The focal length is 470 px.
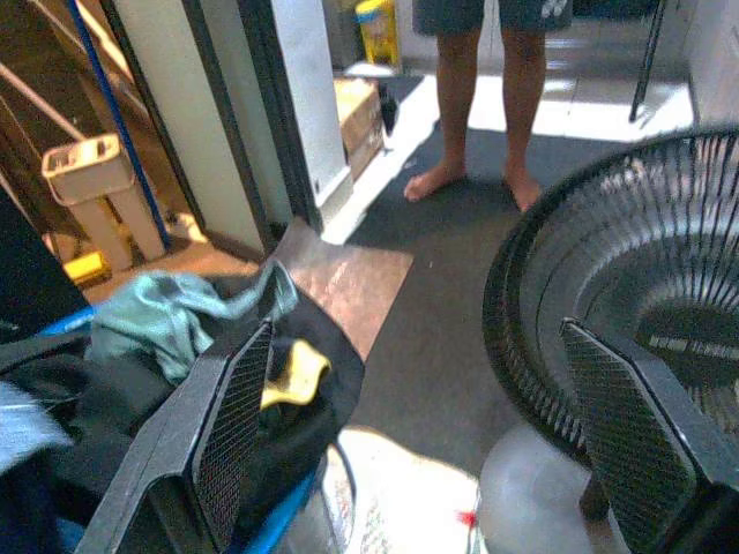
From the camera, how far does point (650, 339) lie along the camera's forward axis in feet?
1.220

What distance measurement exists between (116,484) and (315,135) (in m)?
1.160

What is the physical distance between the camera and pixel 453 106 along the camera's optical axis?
4.042 ft

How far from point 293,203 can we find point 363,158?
0.356m

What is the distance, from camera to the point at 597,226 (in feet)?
1.256

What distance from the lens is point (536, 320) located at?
411mm

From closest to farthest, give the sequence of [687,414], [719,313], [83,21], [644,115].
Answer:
1. [687,414]
2. [719,313]
3. [83,21]
4. [644,115]

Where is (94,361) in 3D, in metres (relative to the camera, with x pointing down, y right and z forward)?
(0.057, -0.175, 0.292)

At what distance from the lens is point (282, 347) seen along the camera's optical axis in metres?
0.303

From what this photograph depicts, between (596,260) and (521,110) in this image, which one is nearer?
(596,260)

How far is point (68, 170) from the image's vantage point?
1066 millimetres

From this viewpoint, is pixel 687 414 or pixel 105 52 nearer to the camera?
pixel 687 414

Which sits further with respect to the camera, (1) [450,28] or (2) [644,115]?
(2) [644,115]

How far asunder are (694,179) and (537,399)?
0.724ft

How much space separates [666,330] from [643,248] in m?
0.067

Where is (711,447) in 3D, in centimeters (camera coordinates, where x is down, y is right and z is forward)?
(2.6, 5.0, 6.9)

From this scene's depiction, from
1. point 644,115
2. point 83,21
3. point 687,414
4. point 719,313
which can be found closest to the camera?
point 687,414

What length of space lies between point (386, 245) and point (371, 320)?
0.824ft

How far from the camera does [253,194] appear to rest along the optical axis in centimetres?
104.9

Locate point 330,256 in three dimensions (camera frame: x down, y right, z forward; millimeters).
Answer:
(-35, -103, 1186)

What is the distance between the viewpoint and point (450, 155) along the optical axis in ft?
4.329

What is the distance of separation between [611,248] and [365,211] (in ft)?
3.168

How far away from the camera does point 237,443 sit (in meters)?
0.086
